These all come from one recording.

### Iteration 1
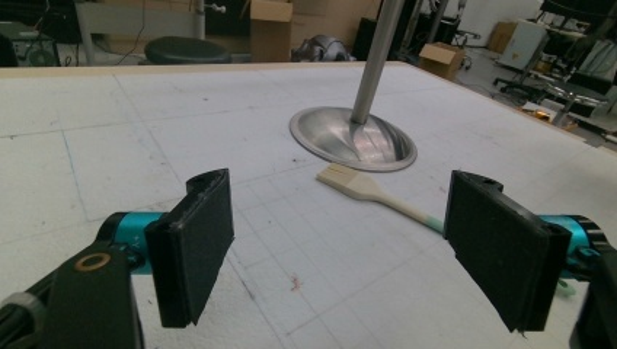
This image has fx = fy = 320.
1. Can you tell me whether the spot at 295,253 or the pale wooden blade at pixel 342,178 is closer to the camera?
the spot at 295,253
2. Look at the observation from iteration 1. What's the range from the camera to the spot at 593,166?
43.2 centimeters
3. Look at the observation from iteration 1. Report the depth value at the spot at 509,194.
32.7 centimeters

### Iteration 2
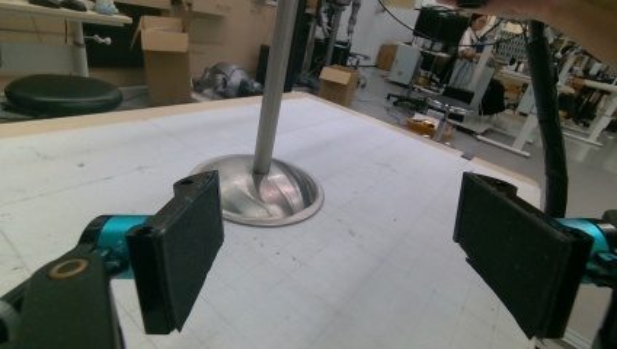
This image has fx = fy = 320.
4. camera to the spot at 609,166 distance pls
346.7 centimeters
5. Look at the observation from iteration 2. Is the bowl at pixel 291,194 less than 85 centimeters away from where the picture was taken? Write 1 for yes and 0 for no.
1
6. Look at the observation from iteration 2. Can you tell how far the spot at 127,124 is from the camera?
42.9 centimeters
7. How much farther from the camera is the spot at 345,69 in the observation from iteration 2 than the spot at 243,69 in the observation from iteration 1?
266.9 centimeters
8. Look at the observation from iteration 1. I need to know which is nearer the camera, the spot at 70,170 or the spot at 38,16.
the spot at 70,170
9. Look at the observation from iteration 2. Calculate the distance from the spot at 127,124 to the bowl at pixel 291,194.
26.1 centimeters
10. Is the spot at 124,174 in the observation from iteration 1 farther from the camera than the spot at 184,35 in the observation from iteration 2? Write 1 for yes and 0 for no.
0
